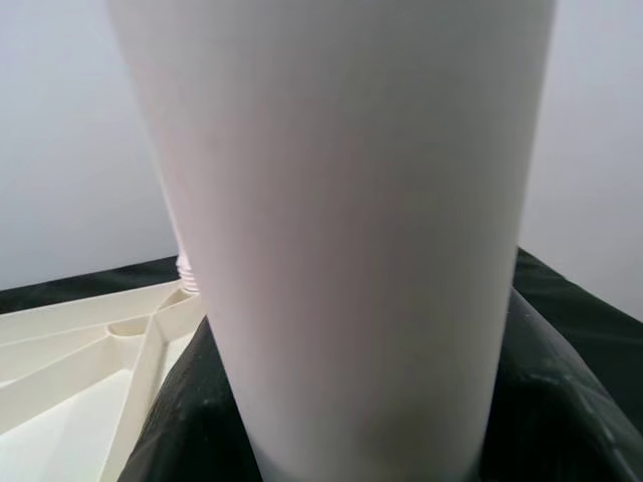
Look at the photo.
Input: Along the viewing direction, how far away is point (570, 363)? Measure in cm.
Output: 6.3
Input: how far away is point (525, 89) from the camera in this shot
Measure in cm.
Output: 4.7
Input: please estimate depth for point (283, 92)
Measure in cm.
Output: 4.3
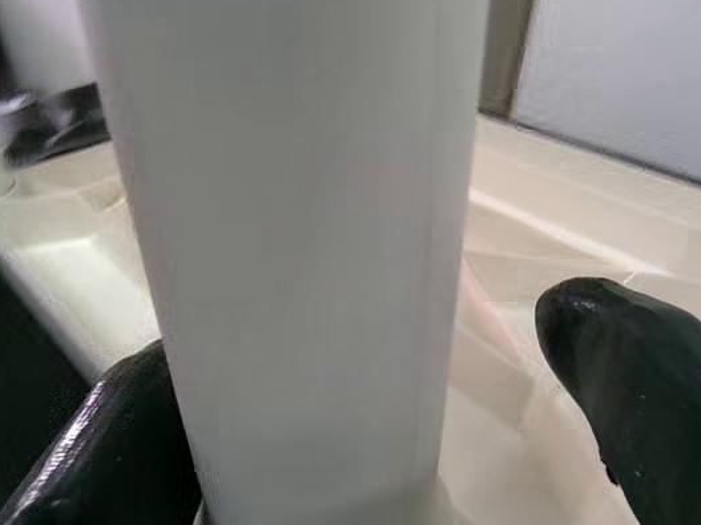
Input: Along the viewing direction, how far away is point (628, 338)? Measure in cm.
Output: 7.3
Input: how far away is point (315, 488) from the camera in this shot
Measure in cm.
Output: 6.3
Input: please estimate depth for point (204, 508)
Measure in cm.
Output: 7.3
